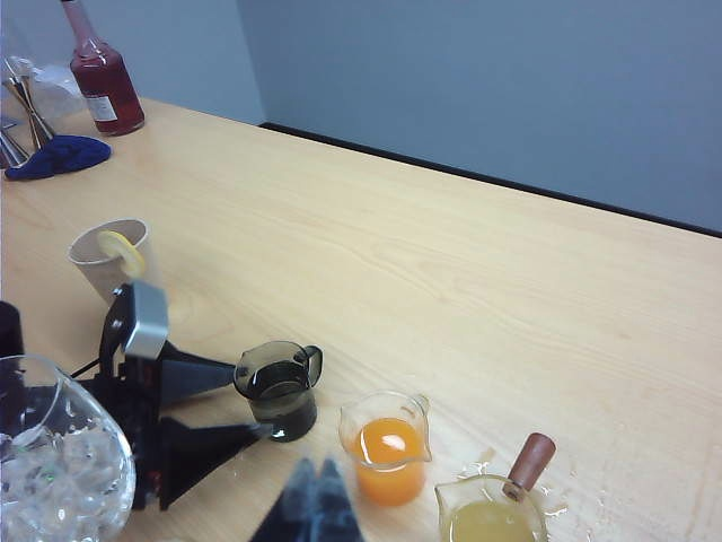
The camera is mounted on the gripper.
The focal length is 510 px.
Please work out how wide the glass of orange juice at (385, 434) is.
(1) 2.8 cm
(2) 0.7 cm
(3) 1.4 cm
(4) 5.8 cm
4
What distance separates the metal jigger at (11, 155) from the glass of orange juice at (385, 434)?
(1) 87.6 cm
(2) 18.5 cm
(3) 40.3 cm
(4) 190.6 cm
1
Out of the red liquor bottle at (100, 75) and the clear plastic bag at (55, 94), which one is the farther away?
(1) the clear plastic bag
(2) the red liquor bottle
1
